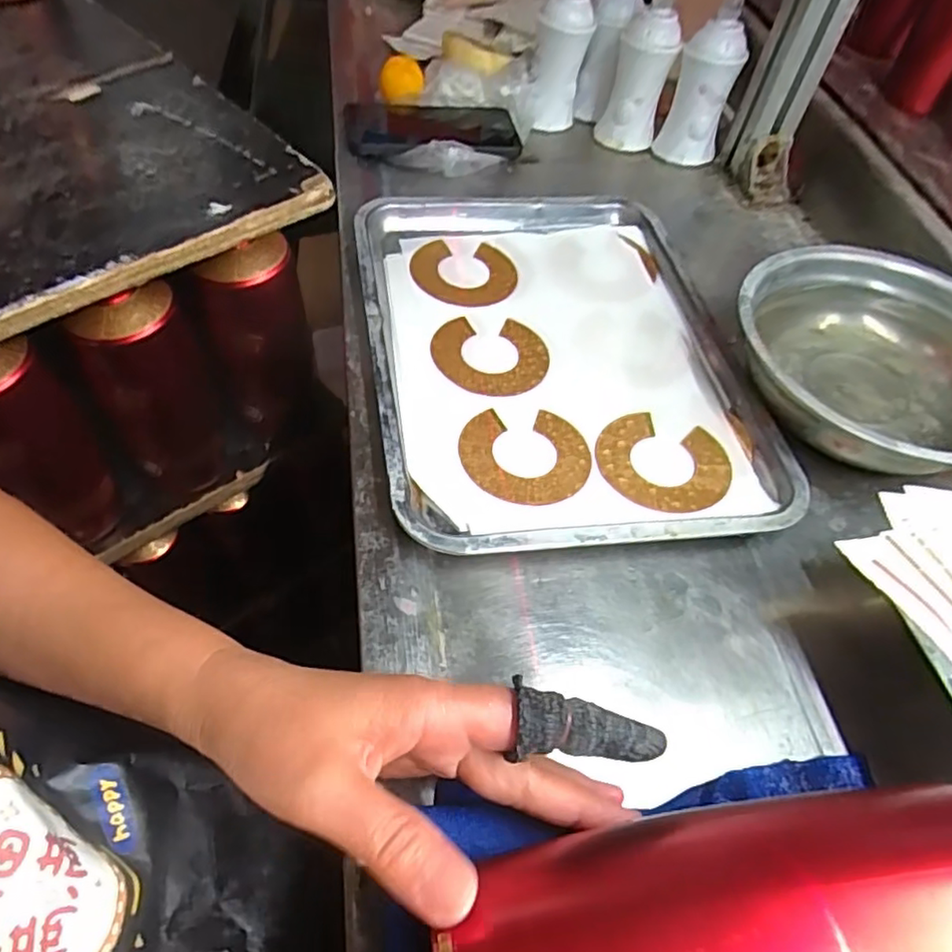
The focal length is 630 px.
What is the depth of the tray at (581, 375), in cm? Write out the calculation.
Endpoints: (387, 483), (809, 483)
True span: about 29.8 cm
Span in the image = 809 - 387 = 422 px
Depth = focal length * true span / span in the image = 630 * 29.8 / 422 = 44.5 cm
